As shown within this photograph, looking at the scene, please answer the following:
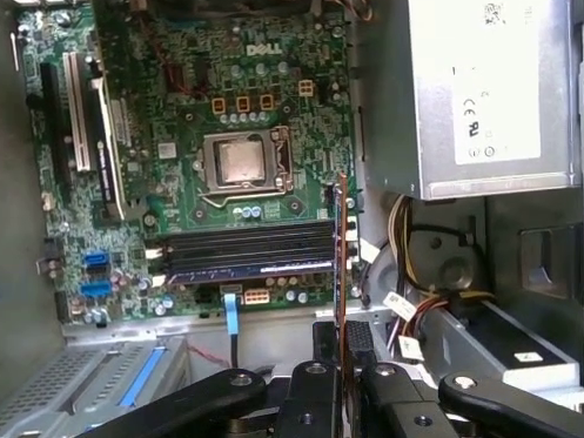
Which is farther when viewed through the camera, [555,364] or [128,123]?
[128,123]

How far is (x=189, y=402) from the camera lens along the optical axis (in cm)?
10.4

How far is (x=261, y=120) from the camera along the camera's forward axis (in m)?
0.358

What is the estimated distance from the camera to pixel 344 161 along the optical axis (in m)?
0.364

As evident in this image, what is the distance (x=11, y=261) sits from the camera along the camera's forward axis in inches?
12.67

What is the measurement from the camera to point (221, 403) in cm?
10.4

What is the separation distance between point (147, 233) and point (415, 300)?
22.6 centimetres

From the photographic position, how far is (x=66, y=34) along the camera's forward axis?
0.348 m

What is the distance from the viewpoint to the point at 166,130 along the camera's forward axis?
0.359m

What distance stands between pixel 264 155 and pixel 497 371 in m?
0.216

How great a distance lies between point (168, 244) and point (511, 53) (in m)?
0.267

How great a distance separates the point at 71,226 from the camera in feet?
1.201

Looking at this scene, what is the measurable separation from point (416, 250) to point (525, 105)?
0.183 m

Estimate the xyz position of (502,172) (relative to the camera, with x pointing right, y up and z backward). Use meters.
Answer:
(0.103, 0.023, -0.224)

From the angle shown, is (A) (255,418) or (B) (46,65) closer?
(A) (255,418)

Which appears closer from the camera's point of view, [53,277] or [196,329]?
[53,277]

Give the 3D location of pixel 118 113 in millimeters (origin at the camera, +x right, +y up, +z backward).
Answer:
(-110, 67, -296)

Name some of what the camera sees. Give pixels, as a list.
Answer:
- ram [341,268]
